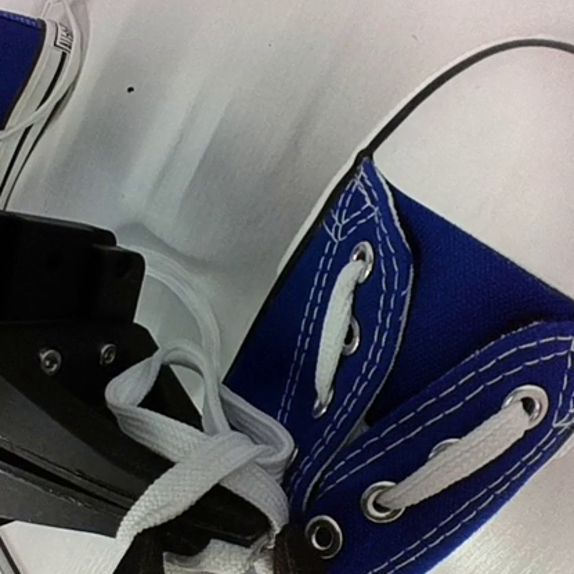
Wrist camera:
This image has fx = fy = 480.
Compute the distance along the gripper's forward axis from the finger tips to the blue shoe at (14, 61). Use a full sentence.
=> The remaining forward travel before the fingers are even with the blue shoe at (14, 61) is 20.6 centimeters.
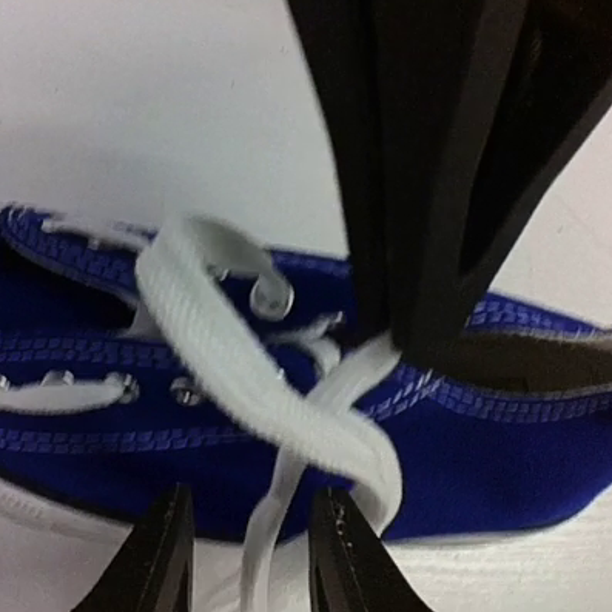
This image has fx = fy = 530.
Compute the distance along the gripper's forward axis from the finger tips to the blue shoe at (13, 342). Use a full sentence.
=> The remaining forward travel before the fingers are even with the blue shoe at (13, 342) is 3.4 centimeters.
